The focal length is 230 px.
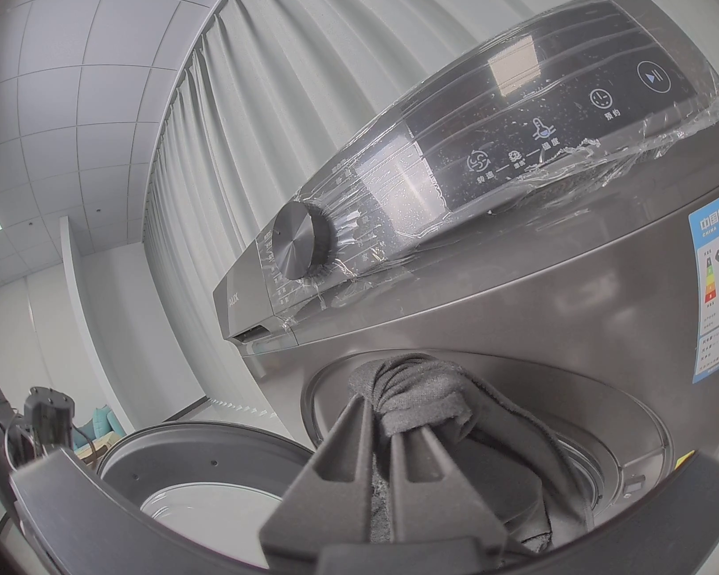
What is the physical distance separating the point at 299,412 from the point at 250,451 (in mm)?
90

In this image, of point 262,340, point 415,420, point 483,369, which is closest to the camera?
point 415,420

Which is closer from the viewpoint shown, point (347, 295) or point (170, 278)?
point (347, 295)

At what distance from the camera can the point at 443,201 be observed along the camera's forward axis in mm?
108

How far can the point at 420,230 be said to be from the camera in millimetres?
118

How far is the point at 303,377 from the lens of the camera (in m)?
0.264

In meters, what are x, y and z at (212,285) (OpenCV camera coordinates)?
(-1.081, -0.001, 1.544)

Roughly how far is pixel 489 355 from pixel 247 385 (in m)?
2.120

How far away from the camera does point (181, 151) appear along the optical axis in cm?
140.1

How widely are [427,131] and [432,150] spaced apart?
0.012 metres

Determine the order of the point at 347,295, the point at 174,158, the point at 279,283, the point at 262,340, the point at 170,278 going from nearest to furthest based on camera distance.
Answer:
the point at 347,295 → the point at 279,283 → the point at 262,340 → the point at 174,158 → the point at 170,278

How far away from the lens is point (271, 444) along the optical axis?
0.287 m

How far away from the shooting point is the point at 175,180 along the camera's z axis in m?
1.590

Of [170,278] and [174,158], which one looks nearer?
[174,158]

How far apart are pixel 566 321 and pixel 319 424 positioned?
33.2 centimetres

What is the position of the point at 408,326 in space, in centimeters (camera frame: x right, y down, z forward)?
(3.3, 2.7, 15.3)

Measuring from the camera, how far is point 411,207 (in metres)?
0.120

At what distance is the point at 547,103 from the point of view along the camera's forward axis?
65 mm

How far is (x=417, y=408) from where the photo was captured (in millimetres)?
68

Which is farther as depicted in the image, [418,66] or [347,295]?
[418,66]

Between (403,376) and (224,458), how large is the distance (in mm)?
332

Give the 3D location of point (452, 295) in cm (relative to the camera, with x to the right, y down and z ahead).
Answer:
(5.4, 0.5, 12.7)

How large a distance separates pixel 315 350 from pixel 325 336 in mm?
28
